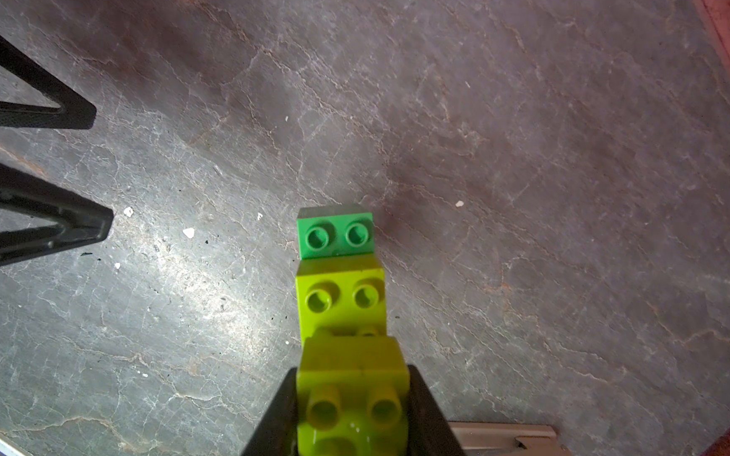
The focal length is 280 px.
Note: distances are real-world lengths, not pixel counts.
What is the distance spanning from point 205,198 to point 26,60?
118mm

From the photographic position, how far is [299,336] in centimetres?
26.2

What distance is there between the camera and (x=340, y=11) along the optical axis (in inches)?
8.93

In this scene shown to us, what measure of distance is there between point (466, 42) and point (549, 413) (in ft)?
1.220

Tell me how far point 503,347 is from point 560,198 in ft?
0.499

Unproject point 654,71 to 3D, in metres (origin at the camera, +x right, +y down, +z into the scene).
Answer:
(0.276, -0.140, 0.288)

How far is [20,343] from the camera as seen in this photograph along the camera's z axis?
21.7 cm

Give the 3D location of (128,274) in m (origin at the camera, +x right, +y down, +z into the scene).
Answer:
(-0.200, 0.037, 0.225)

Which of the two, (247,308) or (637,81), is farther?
(637,81)

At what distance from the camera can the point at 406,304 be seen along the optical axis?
0.278m

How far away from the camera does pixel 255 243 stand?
24.1cm

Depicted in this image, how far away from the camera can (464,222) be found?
27.6 cm

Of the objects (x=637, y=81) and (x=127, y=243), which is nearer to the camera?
(x=127, y=243)

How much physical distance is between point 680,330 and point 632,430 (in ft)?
0.400

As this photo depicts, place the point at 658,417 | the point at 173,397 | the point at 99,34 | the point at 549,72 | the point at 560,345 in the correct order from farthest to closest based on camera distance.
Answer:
1. the point at 658,417
2. the point at 560,345
3. the point at 549,72
4. the point at 173,397
5. the point at 99,34

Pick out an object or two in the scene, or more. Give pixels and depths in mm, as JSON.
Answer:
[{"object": "topmost lime brick", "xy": [352, 398], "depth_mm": 80}]

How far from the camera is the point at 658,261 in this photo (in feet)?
1.064

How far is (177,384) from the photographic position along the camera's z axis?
0.247 m
